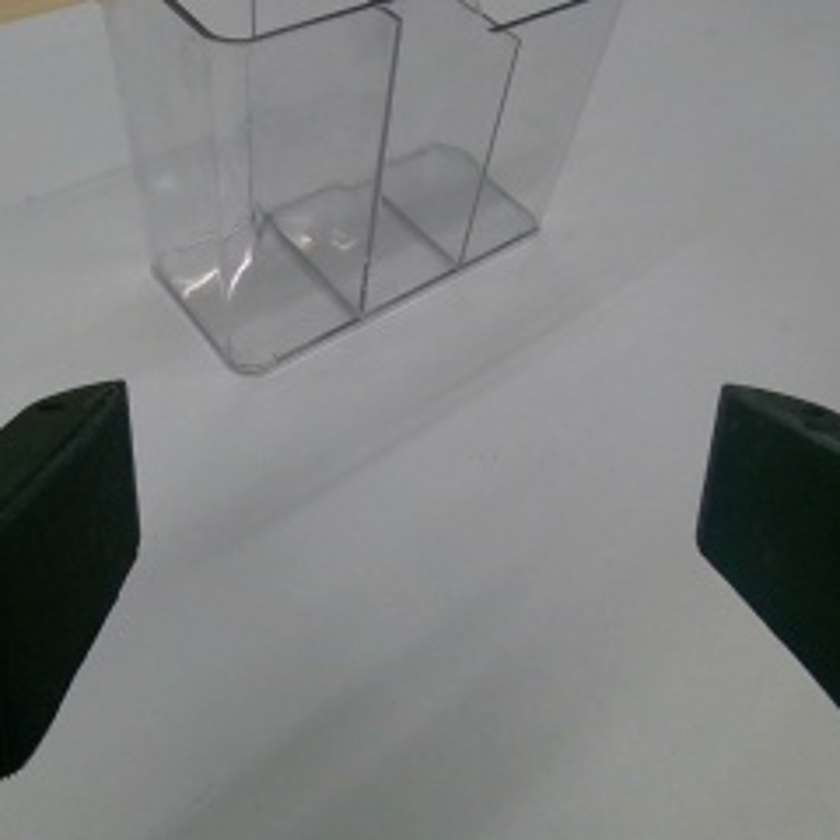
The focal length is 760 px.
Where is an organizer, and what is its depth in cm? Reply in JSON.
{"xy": [351, 131], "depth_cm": 17.6}
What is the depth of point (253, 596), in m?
0.185
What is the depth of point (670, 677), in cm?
18.3
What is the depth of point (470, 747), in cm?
17.0
